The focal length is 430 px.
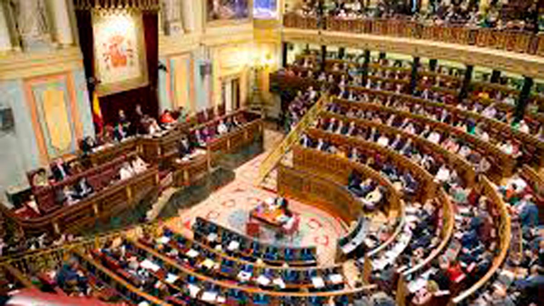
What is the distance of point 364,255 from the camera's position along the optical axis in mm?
10859

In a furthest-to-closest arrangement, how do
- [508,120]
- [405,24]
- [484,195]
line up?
[405,24] > [508,120] > [484,195]

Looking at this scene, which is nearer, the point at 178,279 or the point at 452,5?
the point at 178,279

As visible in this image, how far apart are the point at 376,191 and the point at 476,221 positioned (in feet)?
11.3

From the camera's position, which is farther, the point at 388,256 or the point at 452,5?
the point at 452,5

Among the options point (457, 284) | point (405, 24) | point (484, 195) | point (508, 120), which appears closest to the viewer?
point (457, 284)

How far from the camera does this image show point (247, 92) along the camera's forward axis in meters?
21.5

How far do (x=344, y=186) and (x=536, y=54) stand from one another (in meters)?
6.87

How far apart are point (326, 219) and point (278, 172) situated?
7.73 feet

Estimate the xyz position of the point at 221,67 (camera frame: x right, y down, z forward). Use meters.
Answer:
(-2.26, -3.84, 19.44)

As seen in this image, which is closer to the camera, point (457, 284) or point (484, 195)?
point (457, 284)

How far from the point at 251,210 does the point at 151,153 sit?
4488 mm

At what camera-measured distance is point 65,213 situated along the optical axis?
11.4 meters

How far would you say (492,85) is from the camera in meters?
16.3

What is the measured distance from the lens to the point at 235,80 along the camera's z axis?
20.6 m

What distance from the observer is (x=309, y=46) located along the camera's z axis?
76.1 feet

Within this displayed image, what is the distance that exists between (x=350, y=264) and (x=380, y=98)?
27.6 ft

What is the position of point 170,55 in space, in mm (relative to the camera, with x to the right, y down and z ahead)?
(-3901, -3770, 16719)

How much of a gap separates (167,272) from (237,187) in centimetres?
605

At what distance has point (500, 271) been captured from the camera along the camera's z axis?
8.16 m

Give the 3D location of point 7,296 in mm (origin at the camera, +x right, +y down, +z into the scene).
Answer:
(-1365, 739, 2240)

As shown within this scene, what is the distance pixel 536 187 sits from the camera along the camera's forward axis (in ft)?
36.7

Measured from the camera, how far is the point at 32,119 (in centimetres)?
1291
